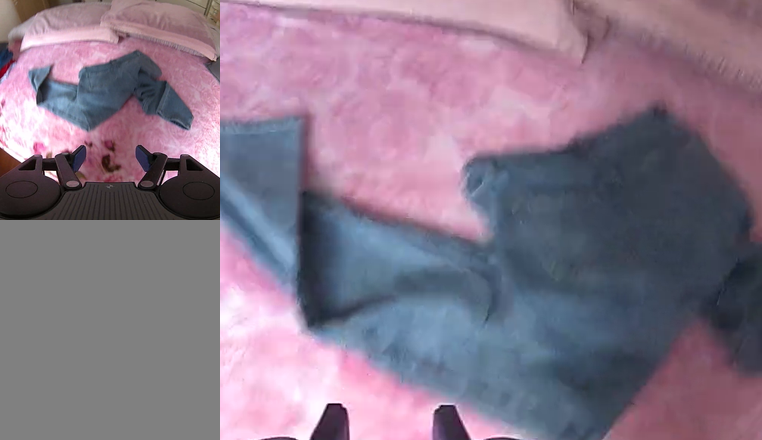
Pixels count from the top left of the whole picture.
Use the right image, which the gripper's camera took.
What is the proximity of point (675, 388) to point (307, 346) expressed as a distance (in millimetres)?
353

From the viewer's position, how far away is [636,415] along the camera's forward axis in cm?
49.1

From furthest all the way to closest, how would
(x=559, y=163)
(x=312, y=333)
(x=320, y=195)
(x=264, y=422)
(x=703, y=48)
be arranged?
(x=703, y=48) → (x=559, y=163) → (x=320, y=195) → (x=312, y=333) → (x=264, y=422)

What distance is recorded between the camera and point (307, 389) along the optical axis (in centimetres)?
42.9

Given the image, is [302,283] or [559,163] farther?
[559,163]

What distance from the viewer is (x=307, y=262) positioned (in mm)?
508

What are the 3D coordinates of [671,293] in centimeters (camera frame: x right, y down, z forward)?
(19.6, 7.4, 58.6)

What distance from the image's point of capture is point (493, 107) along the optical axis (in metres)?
0.713

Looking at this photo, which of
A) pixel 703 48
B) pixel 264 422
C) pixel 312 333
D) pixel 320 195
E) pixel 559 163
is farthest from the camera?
pixel 703 48

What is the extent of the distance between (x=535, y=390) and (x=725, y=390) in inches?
8.54

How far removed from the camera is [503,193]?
0.626m

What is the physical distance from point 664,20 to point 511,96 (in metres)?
0.295

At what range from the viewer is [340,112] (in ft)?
2.117

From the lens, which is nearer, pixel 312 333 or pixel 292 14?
pixel 312 333

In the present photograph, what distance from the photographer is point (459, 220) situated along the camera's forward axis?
59.1 centimetres

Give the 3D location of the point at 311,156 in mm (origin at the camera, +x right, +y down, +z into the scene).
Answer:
(-193, -72, 595)

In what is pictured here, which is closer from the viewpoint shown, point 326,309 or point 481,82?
point 326,309

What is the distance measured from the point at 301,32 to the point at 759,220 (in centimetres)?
67.3

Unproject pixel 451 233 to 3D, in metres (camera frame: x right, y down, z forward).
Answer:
(-0.040, 0.014, 0.578)

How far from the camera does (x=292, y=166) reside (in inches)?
22.63

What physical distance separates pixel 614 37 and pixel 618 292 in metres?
0.498

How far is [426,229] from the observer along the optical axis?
1.875 feet

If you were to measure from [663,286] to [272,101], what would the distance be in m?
0.494
